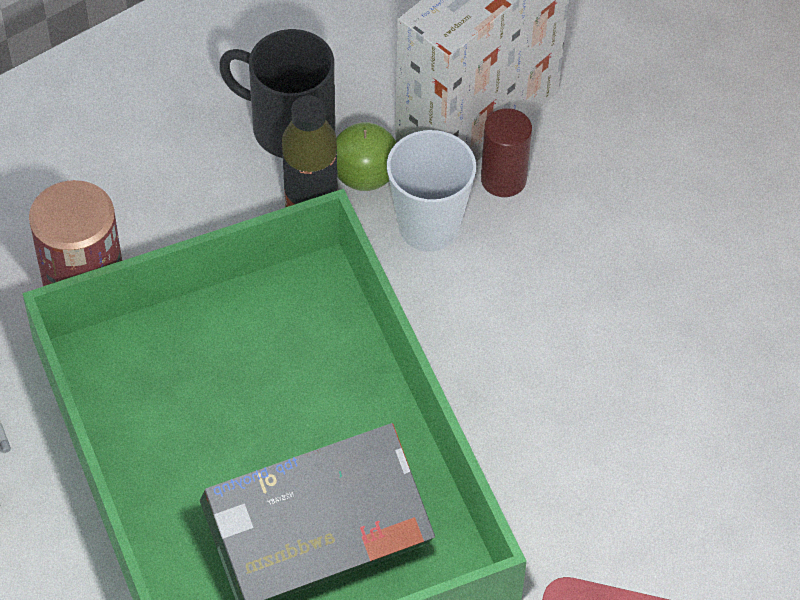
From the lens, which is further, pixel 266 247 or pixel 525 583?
pixel 266 247

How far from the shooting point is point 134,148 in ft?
7.119

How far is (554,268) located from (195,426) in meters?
0.363

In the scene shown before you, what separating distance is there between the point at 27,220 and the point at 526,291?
46.6cm

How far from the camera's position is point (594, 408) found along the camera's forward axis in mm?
2021

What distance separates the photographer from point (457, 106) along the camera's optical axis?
6.750 feet

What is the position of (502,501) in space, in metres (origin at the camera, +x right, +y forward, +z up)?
(0.088, 1.970, -0.173)

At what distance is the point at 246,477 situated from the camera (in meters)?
1.867

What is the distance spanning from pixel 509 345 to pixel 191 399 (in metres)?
0.288

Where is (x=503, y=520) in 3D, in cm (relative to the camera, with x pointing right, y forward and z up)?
(8.5, 187.5, -18.0)

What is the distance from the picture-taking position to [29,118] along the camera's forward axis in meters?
2.187

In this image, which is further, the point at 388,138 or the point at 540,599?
the point at 388,138

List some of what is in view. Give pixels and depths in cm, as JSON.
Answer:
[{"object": "cylinder", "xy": [506, 152], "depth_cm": 208.5}, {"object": "box", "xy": [475, 63], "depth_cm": 203.0}]

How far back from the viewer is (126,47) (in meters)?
2.236

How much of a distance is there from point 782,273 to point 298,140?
462 mm

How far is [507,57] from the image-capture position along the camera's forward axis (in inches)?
81.66

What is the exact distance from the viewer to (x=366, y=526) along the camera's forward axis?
187.3cm

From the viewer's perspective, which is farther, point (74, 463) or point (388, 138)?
point (388, 138)
